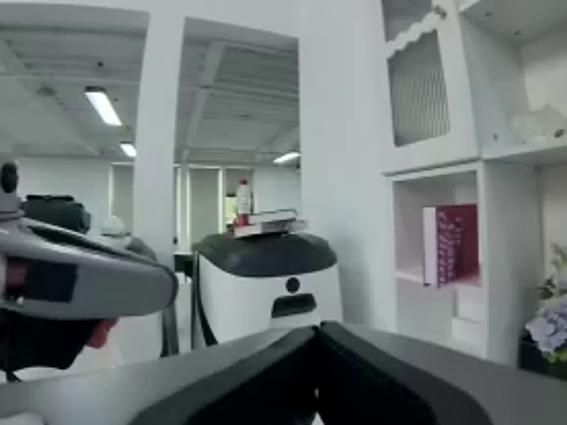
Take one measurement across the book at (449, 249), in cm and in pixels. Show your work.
Physical span ≈ 16.2 cm
Edge pixels: (449, 206), (449, 284)
Apparent span = 284 − 206 = 78 px
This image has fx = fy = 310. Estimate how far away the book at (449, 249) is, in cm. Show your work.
Distance from the camera = focal length × physical span ÷ apparent span = 310 × 16.2 ÷ 78 = 64.4 cm
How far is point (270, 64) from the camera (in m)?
2.639
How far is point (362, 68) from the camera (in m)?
1.304
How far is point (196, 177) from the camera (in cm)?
516.2
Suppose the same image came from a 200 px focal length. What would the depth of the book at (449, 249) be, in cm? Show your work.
Distance from the camera = focal length × physical span ÷ apparent span = 200 × 16.2 ÷ 78 = 41.5 cm
